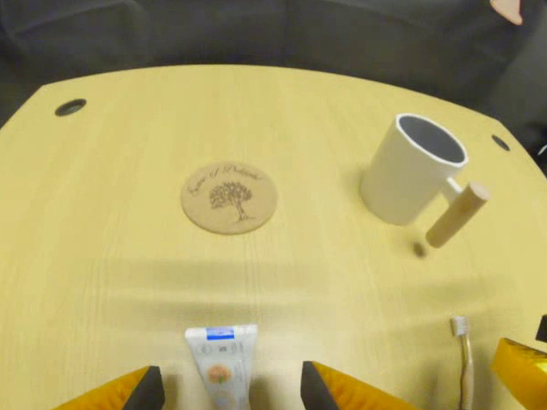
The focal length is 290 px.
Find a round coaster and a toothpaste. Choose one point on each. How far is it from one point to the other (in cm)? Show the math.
Round coaster: at (227, 192), depth: about 32.7 cm
Toothpaste: at (219, 344), depth: about 20.2 cm
Gap across the image: about 15.0 cm
Depth gap = 32.7 - 20.2 = 12.5 cm
Straight-line distance = sqrt(gap across the image^2 + depth gap^2) = sqrt(15.0^2 + 12.5^2) = 19.5 cm
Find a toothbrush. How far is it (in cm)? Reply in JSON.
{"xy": [458, 321], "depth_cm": 23.6}
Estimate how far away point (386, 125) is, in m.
0.447
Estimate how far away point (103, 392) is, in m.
0.106
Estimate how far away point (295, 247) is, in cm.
29.2
